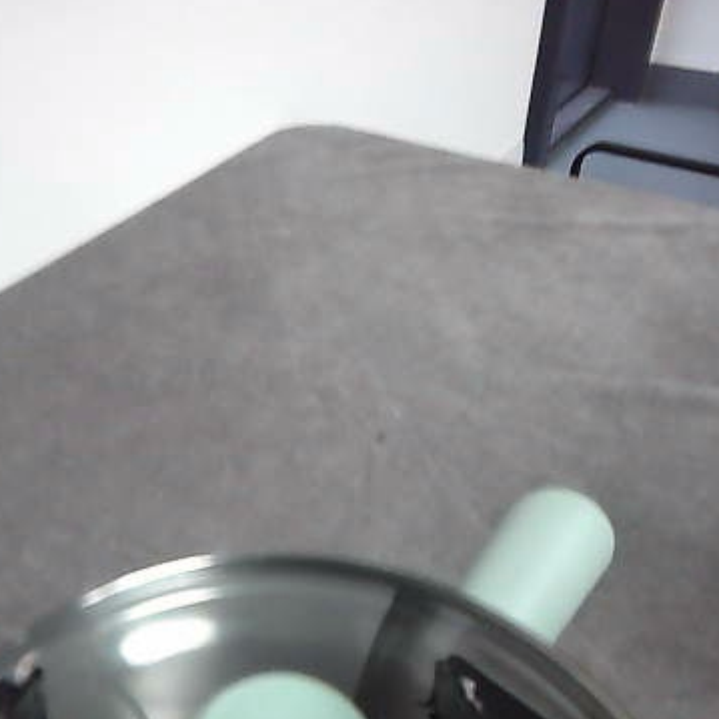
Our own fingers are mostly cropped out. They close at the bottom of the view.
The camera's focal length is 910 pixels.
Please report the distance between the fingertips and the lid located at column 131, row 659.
roughly 10.1 cm
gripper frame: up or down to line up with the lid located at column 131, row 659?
down
